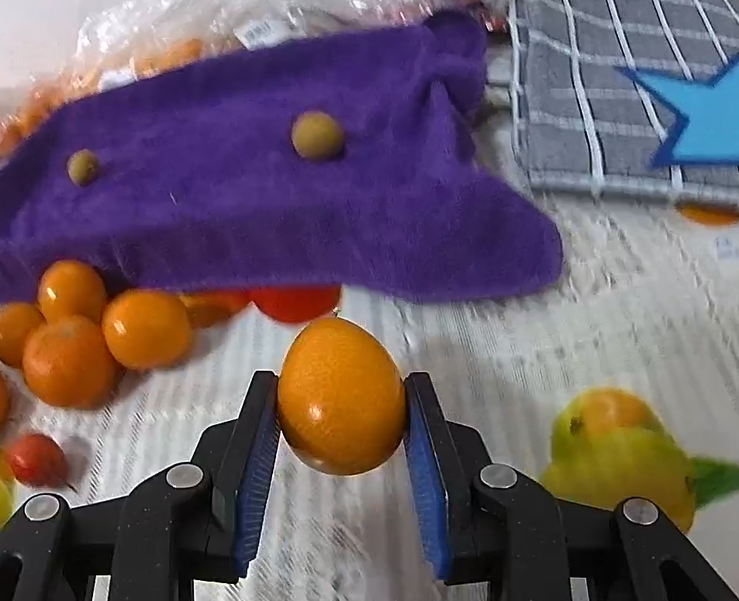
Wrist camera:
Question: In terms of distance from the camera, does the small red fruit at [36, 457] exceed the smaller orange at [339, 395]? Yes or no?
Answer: yes

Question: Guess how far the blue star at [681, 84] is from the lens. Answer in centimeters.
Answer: roughly 22.3 cm

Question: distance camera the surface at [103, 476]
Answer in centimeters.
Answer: roughly 15.0 cm

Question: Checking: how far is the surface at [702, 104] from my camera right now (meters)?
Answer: roughly 0.208 m

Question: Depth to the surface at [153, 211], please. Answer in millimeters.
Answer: roughly 247 mm

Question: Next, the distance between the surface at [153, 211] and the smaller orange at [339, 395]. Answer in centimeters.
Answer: roughly 19.7 cm

